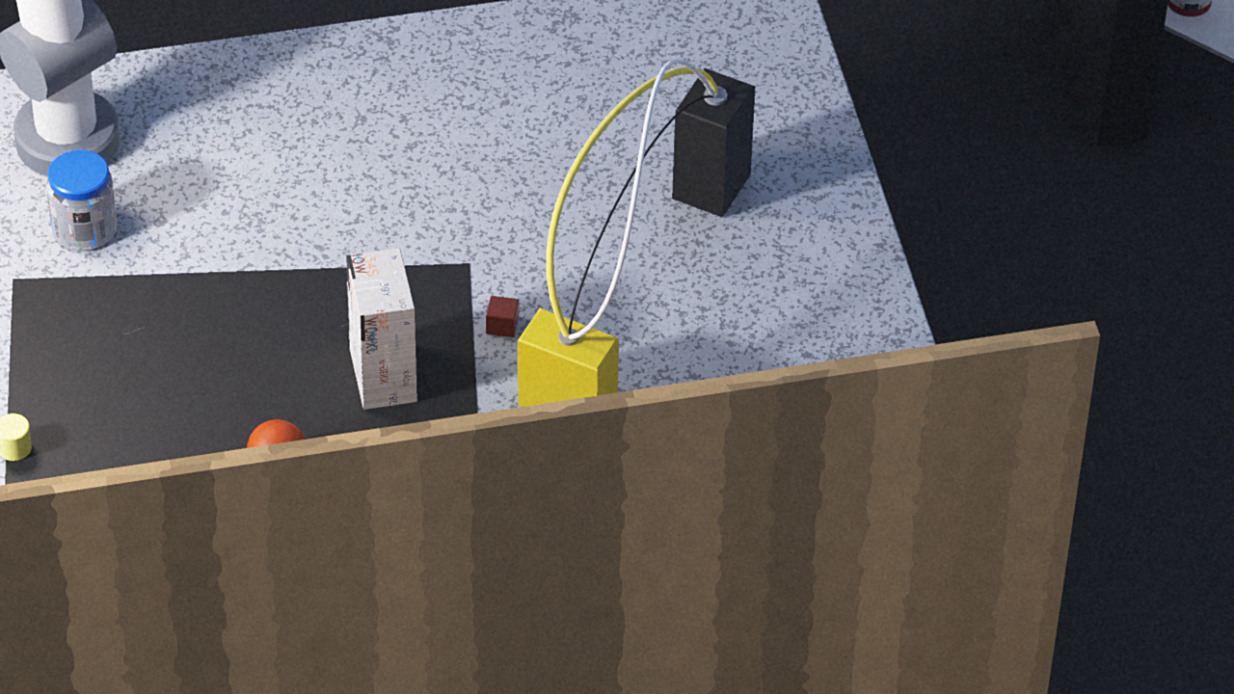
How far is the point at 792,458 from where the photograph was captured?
4513 mm

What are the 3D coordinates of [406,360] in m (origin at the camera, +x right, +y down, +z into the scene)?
(-0.237, 0.016, 5.035)

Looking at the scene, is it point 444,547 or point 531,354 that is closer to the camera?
point 444,547

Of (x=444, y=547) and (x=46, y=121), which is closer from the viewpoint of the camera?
(x=444, y=547)

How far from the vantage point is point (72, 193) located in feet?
16.937

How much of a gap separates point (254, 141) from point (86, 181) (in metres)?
0.264

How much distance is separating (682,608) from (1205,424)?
170.7cm

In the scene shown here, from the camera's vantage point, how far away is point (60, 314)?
517.1 centimetres

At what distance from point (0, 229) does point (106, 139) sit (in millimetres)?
169

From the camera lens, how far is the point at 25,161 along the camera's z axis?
17.442 ft

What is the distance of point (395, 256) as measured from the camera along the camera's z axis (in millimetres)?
5021

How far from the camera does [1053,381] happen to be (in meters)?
4.508

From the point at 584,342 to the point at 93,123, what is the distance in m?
0.712

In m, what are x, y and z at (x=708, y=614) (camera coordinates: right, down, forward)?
(0.095, 0.279, 4.679)

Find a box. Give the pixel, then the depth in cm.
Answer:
(382,328), 498.5 cm

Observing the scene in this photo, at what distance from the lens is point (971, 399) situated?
4502 mm

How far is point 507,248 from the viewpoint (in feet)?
17.228

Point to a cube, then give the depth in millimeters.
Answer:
(502,316), 5136 millimeters
